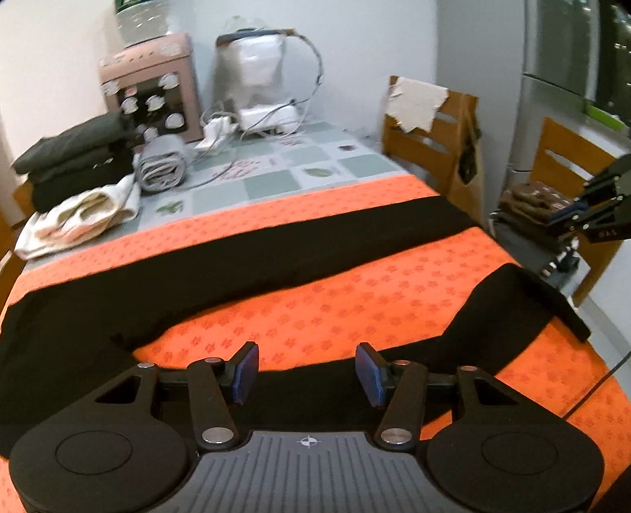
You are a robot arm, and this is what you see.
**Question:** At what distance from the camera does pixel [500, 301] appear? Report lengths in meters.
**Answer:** 0.28

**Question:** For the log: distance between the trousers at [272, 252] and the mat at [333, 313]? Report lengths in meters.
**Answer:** 0.12

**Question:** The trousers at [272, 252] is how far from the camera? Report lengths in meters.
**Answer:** 0.37

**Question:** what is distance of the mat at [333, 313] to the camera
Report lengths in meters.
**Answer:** 0.30

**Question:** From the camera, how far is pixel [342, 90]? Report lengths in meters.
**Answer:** 1.10

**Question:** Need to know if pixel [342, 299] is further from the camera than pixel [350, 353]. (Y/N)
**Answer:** Y

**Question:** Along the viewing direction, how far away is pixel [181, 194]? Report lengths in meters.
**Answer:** 0.54

